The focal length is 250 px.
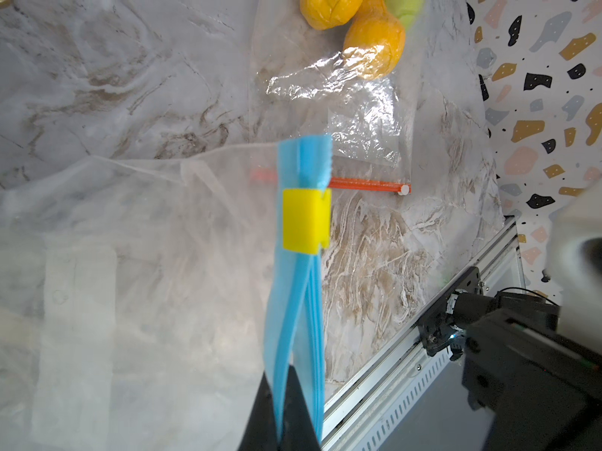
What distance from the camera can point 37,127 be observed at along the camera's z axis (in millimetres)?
184

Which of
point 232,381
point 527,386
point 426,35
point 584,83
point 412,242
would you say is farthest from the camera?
point 584,83

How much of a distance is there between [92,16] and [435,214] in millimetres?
517

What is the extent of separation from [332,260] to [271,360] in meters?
0.267

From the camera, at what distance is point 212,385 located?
253mm

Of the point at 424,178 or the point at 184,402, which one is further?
the point at 424,178

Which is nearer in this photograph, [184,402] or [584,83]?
[184,402]

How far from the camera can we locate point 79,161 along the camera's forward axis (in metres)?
0.198

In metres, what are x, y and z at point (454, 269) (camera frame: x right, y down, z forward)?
(0.290, 0.080, 0.508)

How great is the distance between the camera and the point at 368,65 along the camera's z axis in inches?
12.55

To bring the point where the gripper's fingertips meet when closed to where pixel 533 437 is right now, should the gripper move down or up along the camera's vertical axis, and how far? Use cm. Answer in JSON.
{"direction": "down", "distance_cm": 2.1}

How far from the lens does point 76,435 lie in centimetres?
19.1

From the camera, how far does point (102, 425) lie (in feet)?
0.659

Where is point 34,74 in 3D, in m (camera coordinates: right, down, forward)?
(-0.207, -0.110, 0.185)

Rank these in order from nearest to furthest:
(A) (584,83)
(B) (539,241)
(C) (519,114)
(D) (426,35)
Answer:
(D) (426,35)
(A) (584,83)
(C) (519,114)
(B) (539,241)

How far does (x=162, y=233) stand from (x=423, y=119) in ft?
1.472

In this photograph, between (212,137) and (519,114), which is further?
(519,114)

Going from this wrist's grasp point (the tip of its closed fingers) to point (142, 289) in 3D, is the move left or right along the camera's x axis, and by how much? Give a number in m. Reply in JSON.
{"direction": "left", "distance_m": 0.139}

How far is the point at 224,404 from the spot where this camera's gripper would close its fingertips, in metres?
0.223

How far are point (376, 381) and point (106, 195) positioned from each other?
415mm

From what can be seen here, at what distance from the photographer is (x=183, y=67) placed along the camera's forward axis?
24.5cm

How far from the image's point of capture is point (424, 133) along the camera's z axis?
1.518 feet

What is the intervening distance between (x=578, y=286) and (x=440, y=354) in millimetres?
469

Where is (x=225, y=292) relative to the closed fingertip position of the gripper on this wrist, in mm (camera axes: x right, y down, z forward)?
(-74, 14, 170)

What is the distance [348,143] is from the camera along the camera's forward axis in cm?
36.3

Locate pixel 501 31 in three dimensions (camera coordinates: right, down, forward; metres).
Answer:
(0.399, -0.366, 0.559)

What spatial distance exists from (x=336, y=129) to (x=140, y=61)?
0.759ft
